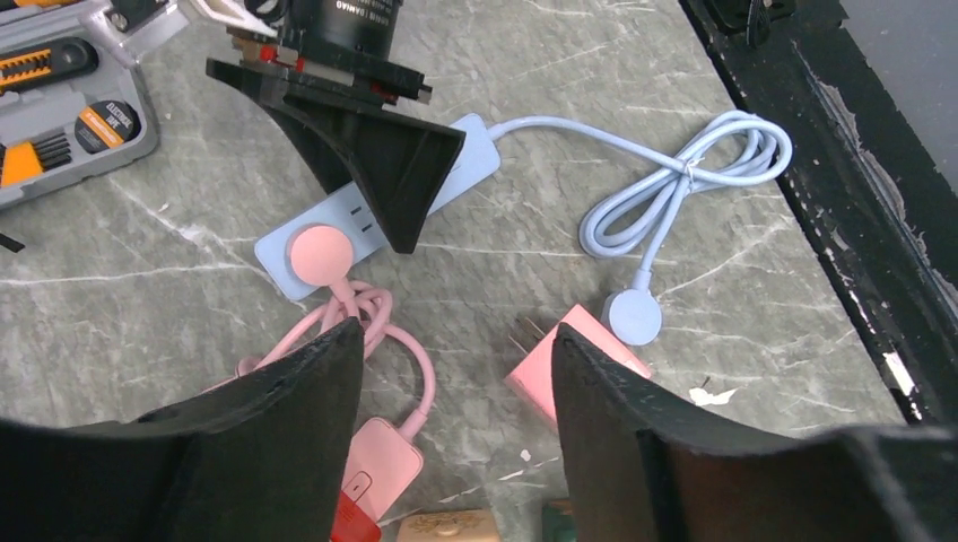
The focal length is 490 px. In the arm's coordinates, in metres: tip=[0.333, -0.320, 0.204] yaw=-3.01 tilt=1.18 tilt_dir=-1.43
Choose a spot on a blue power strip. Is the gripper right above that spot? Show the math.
Blue power strip: pixel (340, 211)
Spot straight below the gripper: (472, 381)
Gap right in the image: about -0.081 m
Gap up in the image: about 0.096 m
Image right, in the arm's axes = (cos(yaw), sin(yaw)) = (cos(-3.01), sin(-3.01)) = (-0.991, -0.131)
Image up, in the arm's axes = (-sin(yaw), cos(yaw)) = (0.131, -0.991)
Move = gap right * image right + gap up * image up = -0.081 * (-0.991, -0.131) + 0.096 * (0.131, -0.991) = (0.093, -0.085) m
Target = tip + move = (0.333, -0.320) + (0.093, -0.085) = (0.426, -0.405) m
Distance to move = sqrt(0.093^2 + (-0.085)^2) = 0.126 m
Lined up (within 0.02 m)? 0.126 >= 0.02, so no
